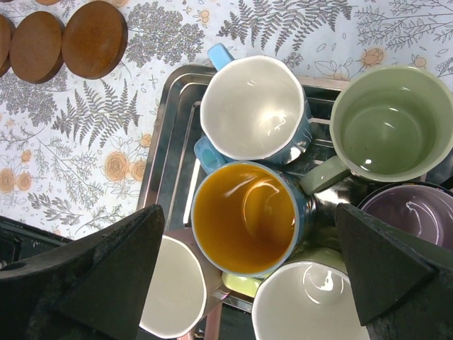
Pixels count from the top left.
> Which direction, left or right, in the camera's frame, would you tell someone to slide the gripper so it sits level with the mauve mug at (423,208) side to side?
right
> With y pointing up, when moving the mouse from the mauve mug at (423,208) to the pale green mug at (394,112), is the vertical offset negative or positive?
positive
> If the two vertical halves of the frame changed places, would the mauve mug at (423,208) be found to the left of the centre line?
yes
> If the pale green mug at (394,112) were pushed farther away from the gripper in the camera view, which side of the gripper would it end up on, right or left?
right
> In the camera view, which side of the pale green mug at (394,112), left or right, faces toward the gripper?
left
